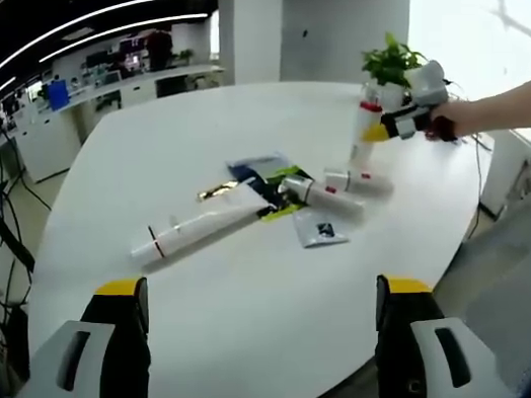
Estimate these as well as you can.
Operator: how wide the tube at pixel x=216, y=214 is, in inches? Digits only.
Robot: 1.4
Operator: What's the camera's distance to the tube at pixel x=216, y=214, in inches? Digits only.
Robot: 10.3
